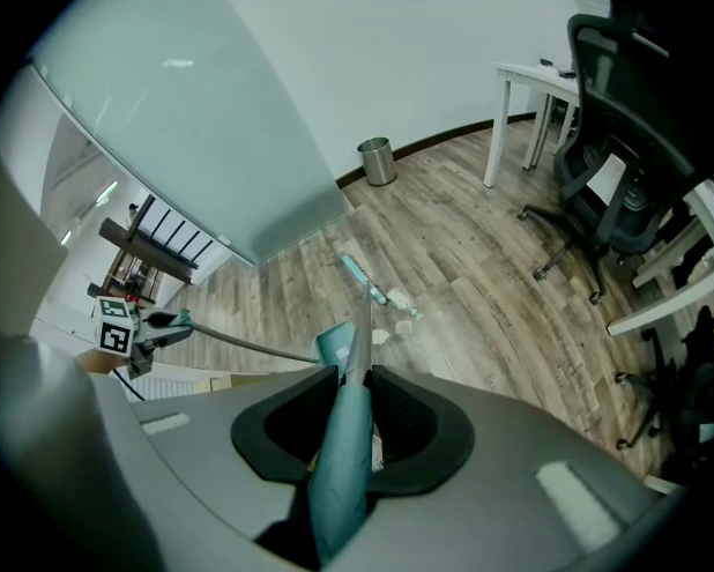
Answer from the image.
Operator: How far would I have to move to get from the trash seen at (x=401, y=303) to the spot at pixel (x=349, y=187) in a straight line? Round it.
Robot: 1.06 meters.
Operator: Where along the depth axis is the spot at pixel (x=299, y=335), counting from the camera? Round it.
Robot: 0.93 meters.
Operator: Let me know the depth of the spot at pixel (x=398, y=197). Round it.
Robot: 1.10 meters.
